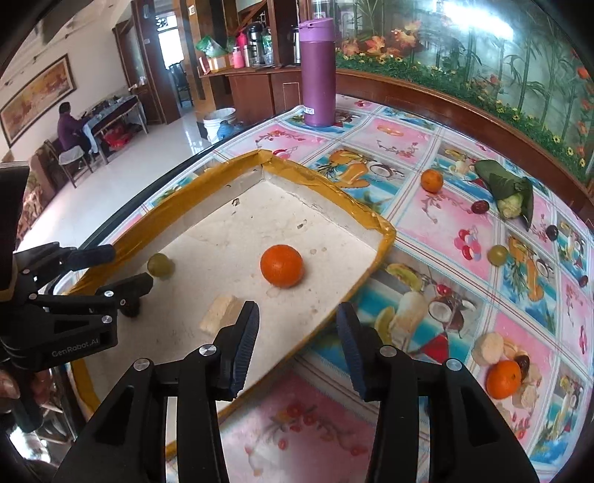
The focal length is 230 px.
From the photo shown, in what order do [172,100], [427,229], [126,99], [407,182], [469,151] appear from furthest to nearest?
[172,100]
[126,99]
[469,151]
[407,182]
[427,229]

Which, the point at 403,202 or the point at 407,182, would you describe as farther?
the point at 407,182

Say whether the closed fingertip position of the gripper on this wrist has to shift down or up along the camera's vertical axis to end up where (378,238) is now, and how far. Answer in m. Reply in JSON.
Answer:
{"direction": "up", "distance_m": 0.045}

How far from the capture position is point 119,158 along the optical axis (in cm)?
235.5

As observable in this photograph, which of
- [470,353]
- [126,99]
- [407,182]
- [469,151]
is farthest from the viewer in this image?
[126,99]

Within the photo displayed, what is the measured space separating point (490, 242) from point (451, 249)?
75 millimetres

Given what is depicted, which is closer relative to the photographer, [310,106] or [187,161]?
[187,161]

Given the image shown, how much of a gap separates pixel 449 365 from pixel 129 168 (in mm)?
3026

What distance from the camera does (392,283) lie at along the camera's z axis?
7.42 inches

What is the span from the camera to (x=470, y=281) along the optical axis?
17.9 centimetres

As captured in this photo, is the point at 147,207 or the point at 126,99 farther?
the point at 126,99

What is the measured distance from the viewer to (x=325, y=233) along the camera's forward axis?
22.4cm

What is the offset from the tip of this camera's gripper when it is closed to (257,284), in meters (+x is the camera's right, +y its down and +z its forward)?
(-0.034, -0.005, 0.067)

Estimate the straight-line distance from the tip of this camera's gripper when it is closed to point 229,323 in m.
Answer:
0.06

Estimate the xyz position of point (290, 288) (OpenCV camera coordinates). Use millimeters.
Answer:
(-4, 34, 192)

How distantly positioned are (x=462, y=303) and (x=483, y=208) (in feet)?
0.50

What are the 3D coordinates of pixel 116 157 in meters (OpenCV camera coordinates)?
(-2.621, -1.333, 2.392)

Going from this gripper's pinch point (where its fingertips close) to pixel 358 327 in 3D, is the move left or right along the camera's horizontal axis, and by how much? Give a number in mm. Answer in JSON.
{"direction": "right", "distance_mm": 26}

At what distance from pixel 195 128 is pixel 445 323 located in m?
3.17

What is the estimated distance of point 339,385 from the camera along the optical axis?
141 mm

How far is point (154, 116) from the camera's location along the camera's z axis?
2.79 metres

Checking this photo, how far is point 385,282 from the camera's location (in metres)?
0.19

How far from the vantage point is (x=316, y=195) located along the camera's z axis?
0.23 m

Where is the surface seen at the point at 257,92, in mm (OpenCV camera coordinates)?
(-248, -1023, 1234)

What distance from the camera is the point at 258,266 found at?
207mm

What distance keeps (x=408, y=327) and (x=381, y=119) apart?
0.41 metres

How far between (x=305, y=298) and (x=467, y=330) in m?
0.15
